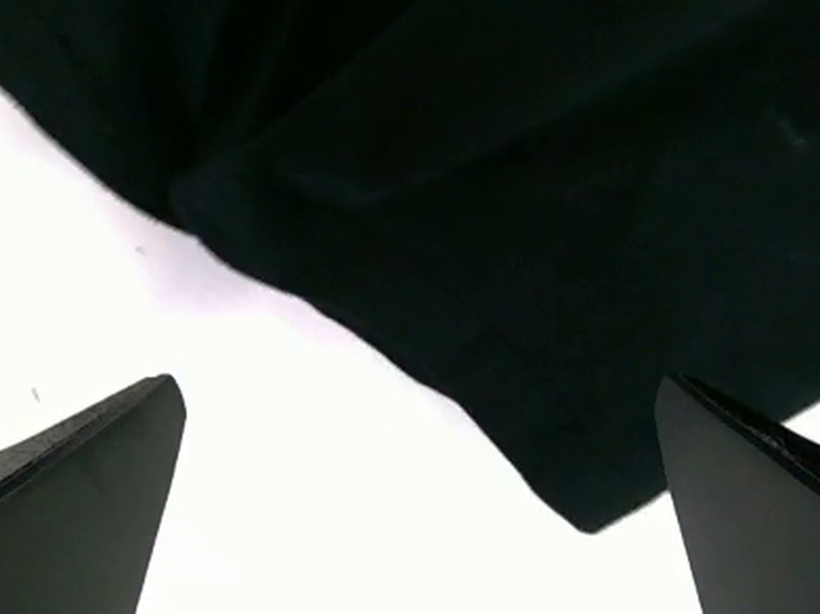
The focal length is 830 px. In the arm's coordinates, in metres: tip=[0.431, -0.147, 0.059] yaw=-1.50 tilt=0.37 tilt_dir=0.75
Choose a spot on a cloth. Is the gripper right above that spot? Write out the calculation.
Cloth: pixel (596, 86)
Spot straight below the gripper: (459, 282)
Offset right in the image ≈ 0.024 m
Offset up in the image ≈ 0.047 m
Image right, in the arm's axes = (cos(yaw), sin(yaw)) = (cos(-1.50), sin(-1.50)) = (0.071, -0.997)
Image up, in the arm's axes = (-sin(yaw), cos(yaw)) = (0.997, 0.071)
Move = offset right × image right + offset up × image up = 0.024 × (0.071, -0.997) + 0.047 × (0.997, 0.071) = (0.049, -0.021) m
Target = tip + move = (0.431, -0.147) + (0.049, -0.021) = (0.480, -0.168) m
Length of the move = √(0.049² + (-0.021)²) = 0.053 m
Lined up (within 0.02 m)? 0.053 ≥ 0.02, so no
